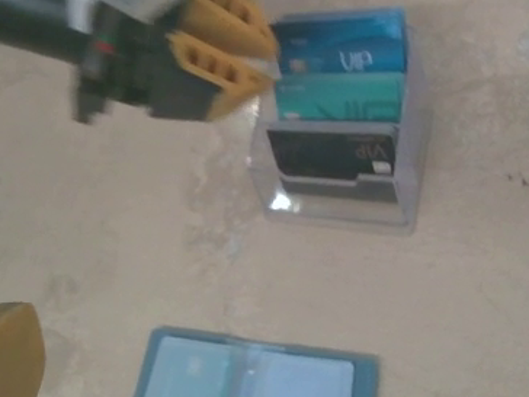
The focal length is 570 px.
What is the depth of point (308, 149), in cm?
37.0
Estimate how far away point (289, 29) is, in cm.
38.9
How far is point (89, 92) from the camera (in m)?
0.286
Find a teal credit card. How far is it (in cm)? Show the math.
Position in the image: (368, 95)
Edges: (276, 97), (403, 97)
Span in pixels = 403 - 276 = 127 px
Physical span ≈ 8.7 cm
Distance from the camera = focal length · physical span / span in pixels = 570 · 8.7 / 127 = 39.0 cm
